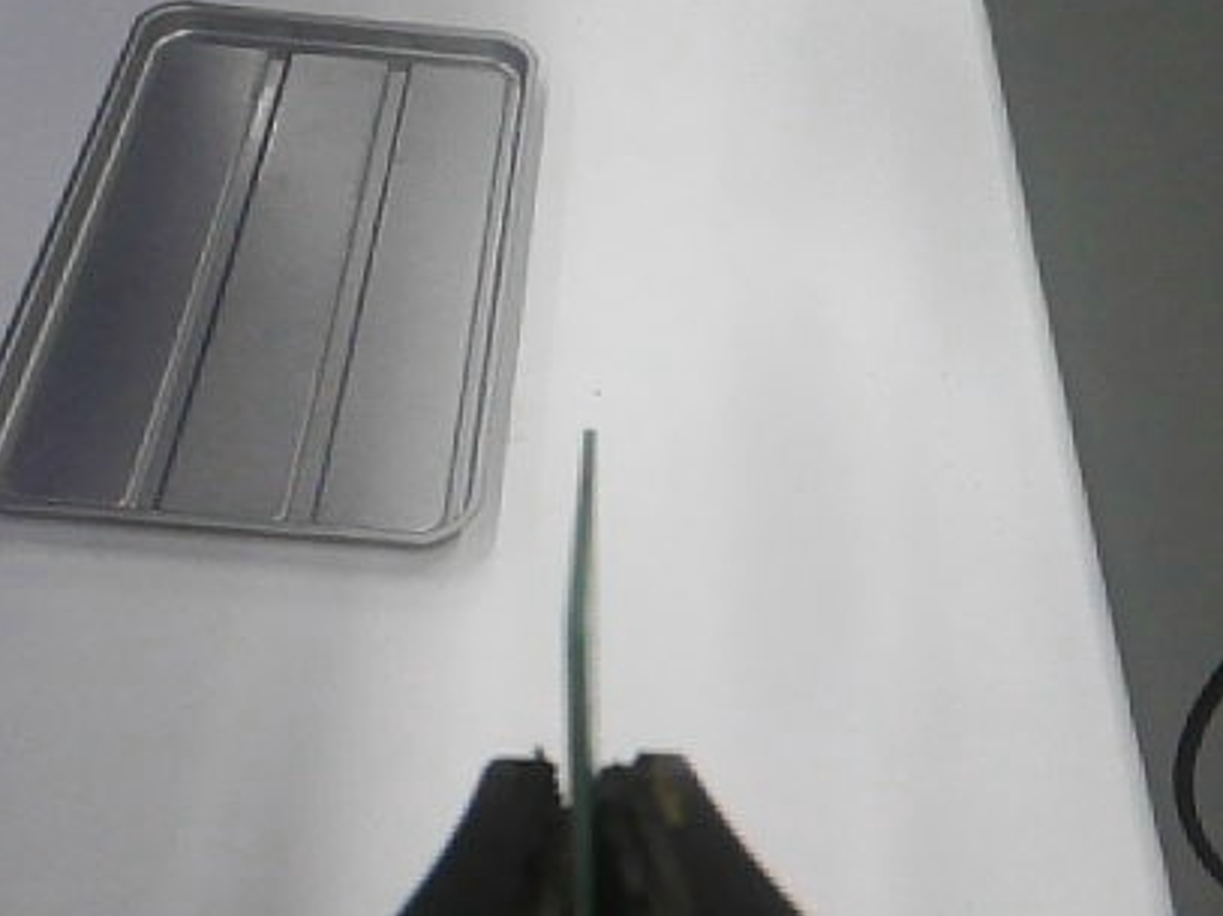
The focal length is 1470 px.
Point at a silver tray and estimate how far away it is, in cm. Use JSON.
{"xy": [259, 340], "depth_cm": 45.6}
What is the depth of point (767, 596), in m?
0.413
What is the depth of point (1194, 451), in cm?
131.4
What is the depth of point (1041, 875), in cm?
36.6
